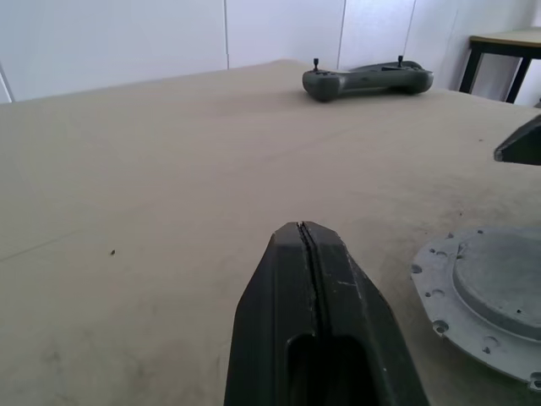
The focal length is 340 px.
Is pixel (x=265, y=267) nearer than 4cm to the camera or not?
No.
